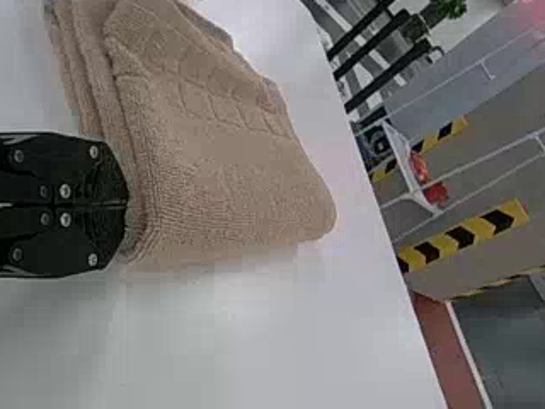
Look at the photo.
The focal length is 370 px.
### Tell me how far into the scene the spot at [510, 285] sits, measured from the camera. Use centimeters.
452.2

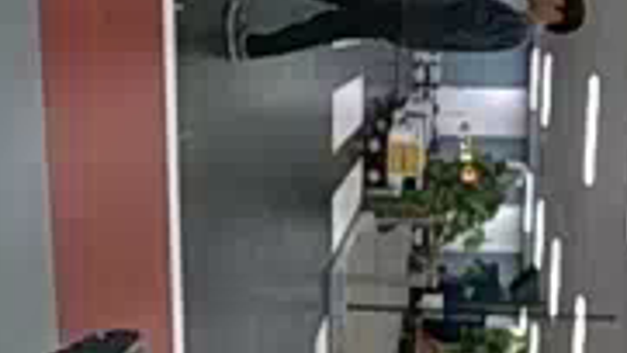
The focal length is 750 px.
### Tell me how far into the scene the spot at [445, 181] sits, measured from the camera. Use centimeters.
959.0

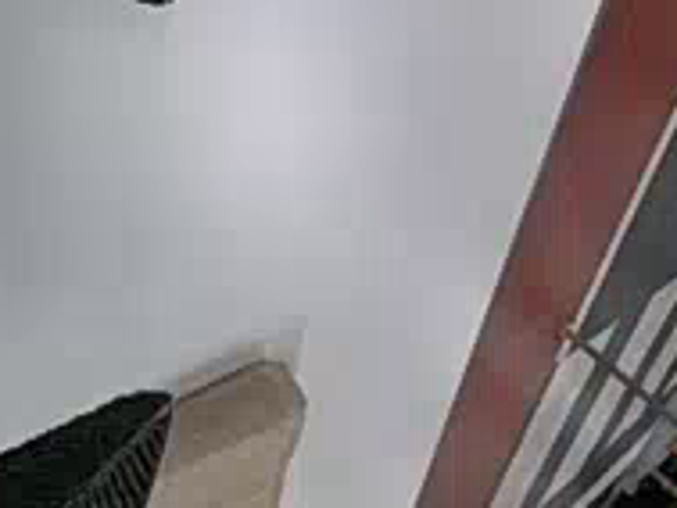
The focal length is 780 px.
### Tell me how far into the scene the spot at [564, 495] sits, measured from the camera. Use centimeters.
613.2

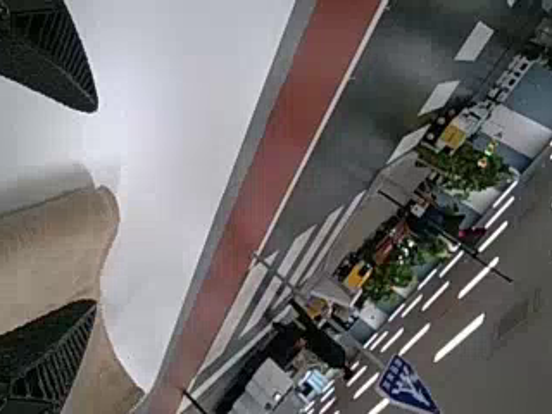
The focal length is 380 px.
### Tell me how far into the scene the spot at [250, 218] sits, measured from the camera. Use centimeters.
307.1

